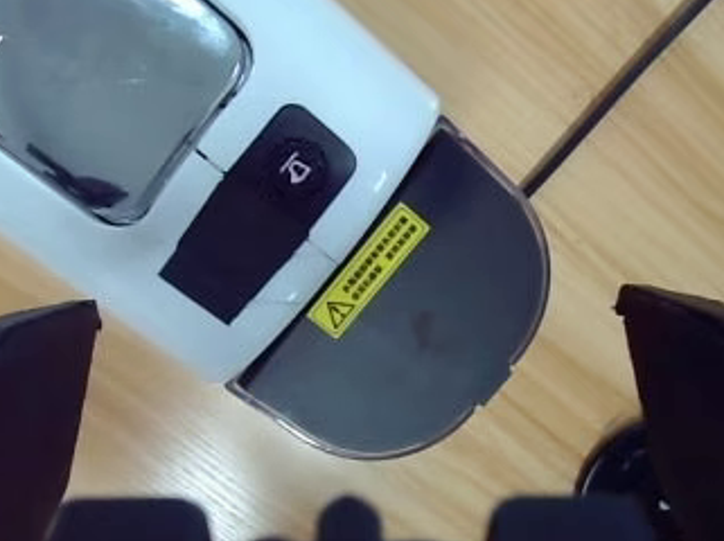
Question: Judge whether the spot at pixel (418, 463) lies more than 70 cm away from the camera.
Answer: nope

Question: Is the spot at pixel (497, 188) farther from the camera than the spot at pixel (689, 199), or is it the other way around? Tell me briefly.
Answer: Looks like the spot at pixel (689, 199).

Question: Depth check: which is nearer the camera, the spot at pixel (452, 501) or the spot at pixel (89, 179)? Tell me briefly.
Answer: The spot at pixel (89, 179), by the look of it.

Question: Seen from the camera, which is farther off, the spot at pixel (3, 249) or the spot at pixel (190, 188)? Answer in a sentence.
Answer: That would be the spot at pixel (3, 249).

Question: Any idea how far the spot at pixel (497, 188) is from the spot at pixel (418, 463) (cm)? Roughly is fine. Tell me briefly.
Answer: Just about 23 cm.

